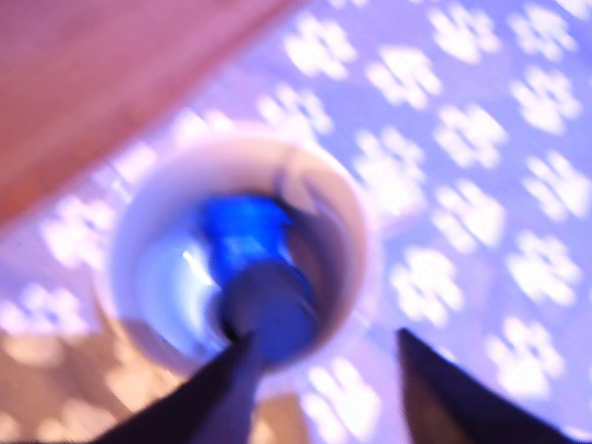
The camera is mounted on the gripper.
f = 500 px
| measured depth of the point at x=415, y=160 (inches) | 9 |
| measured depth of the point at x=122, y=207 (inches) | 6 |
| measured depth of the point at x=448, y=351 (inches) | 9 |
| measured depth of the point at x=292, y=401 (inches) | 8 |
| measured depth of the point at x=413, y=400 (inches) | 4 |
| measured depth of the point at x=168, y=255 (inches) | 8 |
